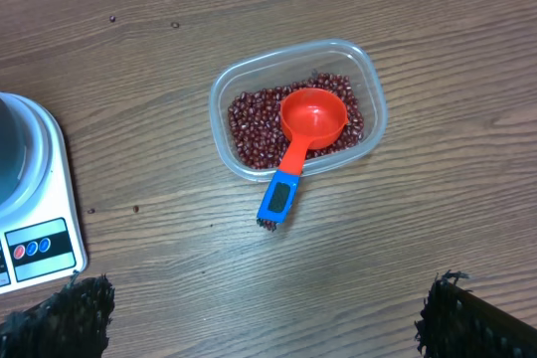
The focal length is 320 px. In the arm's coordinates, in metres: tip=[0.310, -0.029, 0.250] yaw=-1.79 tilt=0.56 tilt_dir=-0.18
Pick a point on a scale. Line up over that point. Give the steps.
Scale: pixel (21, 247)
Where the gripper would land: (278, 241)
Error right in the image ≈ -0.277 m
Error up in the image ≈ -0.007 m
Image right, in the arm's axes = (cos(yaw), sin(yaw)) = (cos(-1.79), sin(-1.79)) = (-0.217, -0.976)
Image up, in the arm's axes = (-sin(yaw), cos(yaw)) = (0.976, -0.217)
Move = error right × image right + error up × image up = -0.277 × (-0.217, -0.976) + (-0.007) × (0.976, -0.217) = (0.053, 0.272) m
Goal = tip + move = (0.310, -0.029) + (0.053, 0.272) = (0.363, 0.243) m
Length of the move = √(0.053² + 0.272²) = 0.277 m
Lined up before the move (within 0.02 m)? 0.277 ≥ 0.02, so no
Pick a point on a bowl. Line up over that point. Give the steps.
Bowl: pixel (286, 65)
Where the gripper would land: (278, 241)
Error right in the image ≈ 0.008 m
Error up in the image ≈ 0.174 m
Image right, in the arm's axes = (cos(yaw), sin(yaw)) = (cos(-1.79), sin(-1.79)) = (-0.217, -0.976)
Image up, in the arm's axes = (-sin(yaw), cos(yaw)) = (0.976, -0.217)
Move = error right × image right + error up × image up = 0.008 × (-0.217, -0.976) + 0.174 × (0.976, -0.217) = (0.168, -0.046) m
Goal = tip + move = (0.310, -0.029) + (0.168, -0.046) = (0.478, -0.075) m
Length of the move = √(0.168² + (-0.046)²) = 0.174 m
Lined up before the move (within 0.02 m)? 0.174 ≥ 0.02, so no
